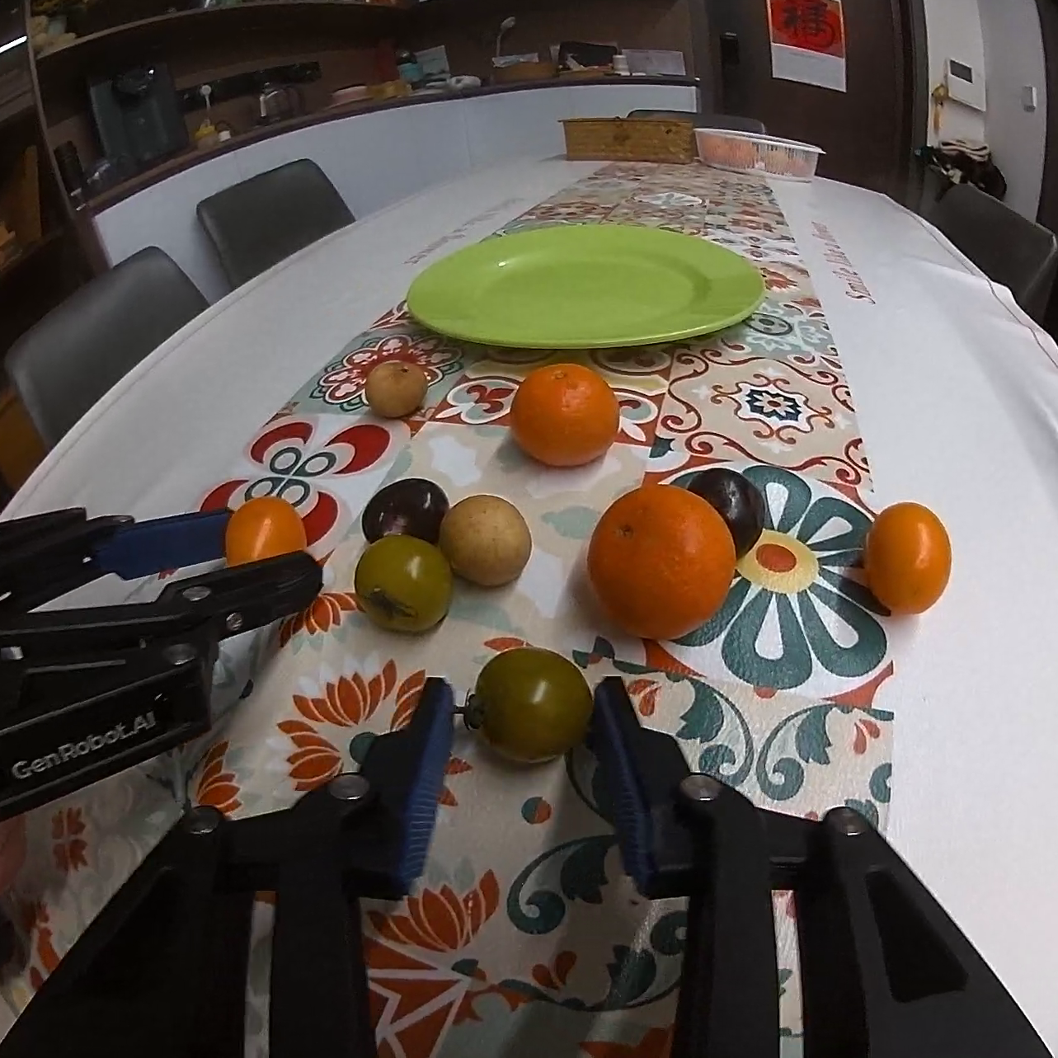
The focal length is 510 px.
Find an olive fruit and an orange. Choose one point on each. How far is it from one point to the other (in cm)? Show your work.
Olive fruit: at (402, 576), depth ~ 13.5 cm
Orange: at (660, 549), depth ~ 11.8 cm
Difference across the image ~ 6.5 cm
Depth difference = 13.5 - 11.8 = 1.7 cm
Straight-line distance = sqrt(difference across the image**2 + depth difference**2) = sqrt(6.5**2 + 1.7**2) = 6.7 cm
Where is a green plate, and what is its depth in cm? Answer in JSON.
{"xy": [567, 285], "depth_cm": 29.3}
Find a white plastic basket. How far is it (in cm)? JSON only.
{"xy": [737, 151], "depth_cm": 65.5}
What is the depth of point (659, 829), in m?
0.07
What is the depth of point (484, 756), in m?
0.12
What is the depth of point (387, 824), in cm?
7.2
